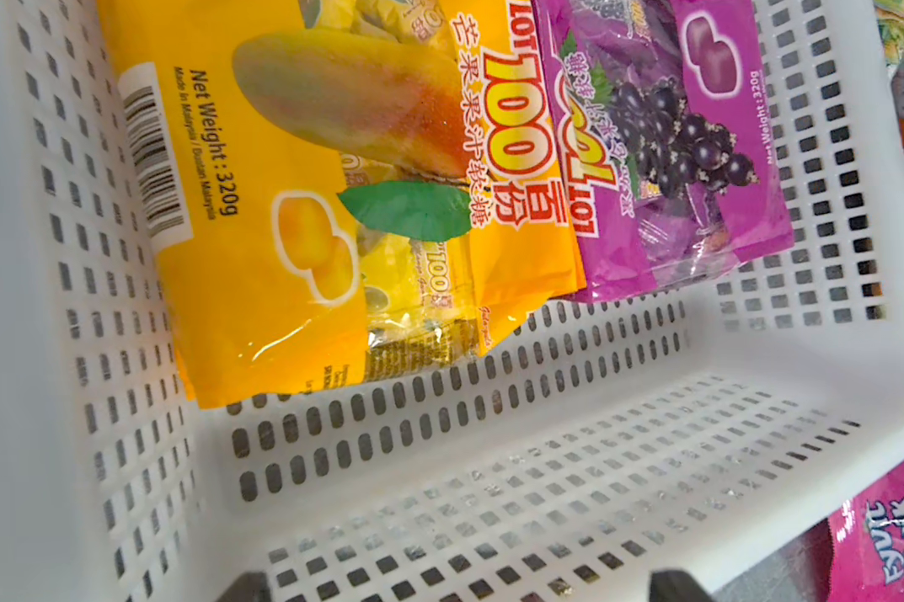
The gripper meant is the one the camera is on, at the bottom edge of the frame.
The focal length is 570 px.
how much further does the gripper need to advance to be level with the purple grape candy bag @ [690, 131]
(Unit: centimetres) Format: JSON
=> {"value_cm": 20}
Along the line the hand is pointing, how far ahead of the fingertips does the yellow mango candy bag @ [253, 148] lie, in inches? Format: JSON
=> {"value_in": 4}
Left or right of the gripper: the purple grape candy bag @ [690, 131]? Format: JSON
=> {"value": "right"}
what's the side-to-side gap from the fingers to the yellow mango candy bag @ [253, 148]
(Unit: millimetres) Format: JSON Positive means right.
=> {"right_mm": -59}
